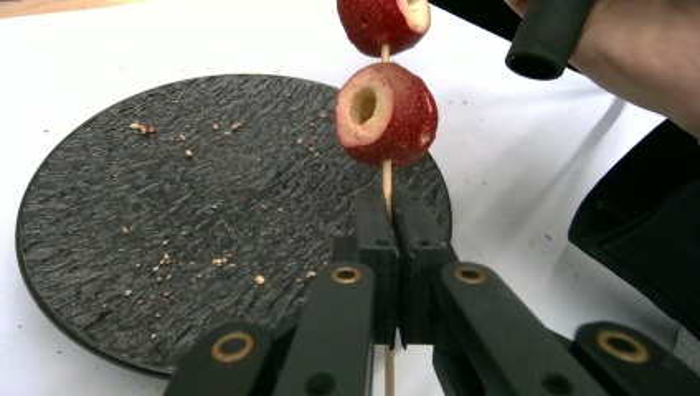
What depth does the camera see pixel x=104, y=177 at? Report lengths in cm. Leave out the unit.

18.2

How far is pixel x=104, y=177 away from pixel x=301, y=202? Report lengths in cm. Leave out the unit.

10.1

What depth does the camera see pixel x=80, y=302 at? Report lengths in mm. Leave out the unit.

134

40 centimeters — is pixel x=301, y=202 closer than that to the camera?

Yes

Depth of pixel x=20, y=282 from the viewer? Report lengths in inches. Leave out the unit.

6.1

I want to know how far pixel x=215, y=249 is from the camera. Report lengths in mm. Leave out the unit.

170

